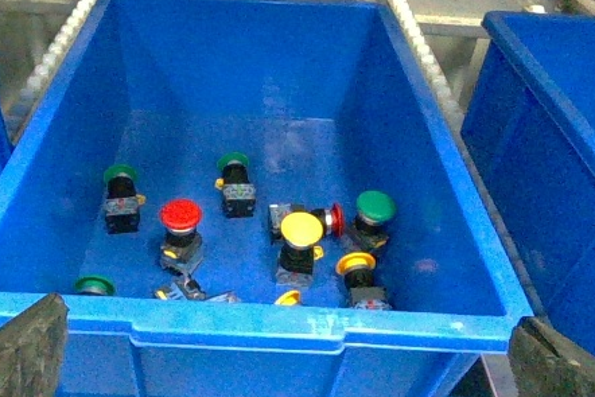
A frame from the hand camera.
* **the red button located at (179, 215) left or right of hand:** left
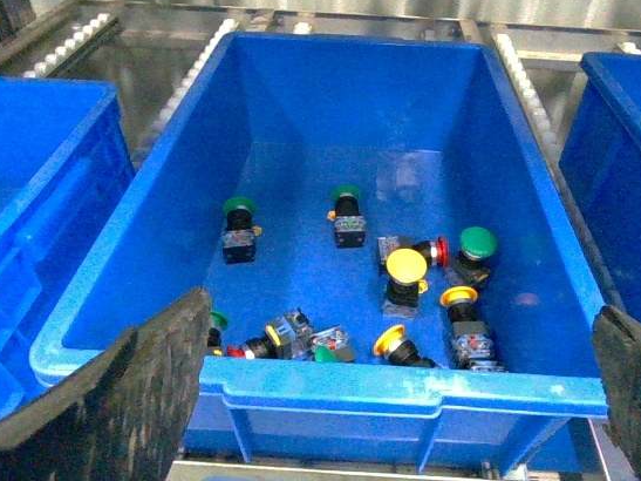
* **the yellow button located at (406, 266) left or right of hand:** right
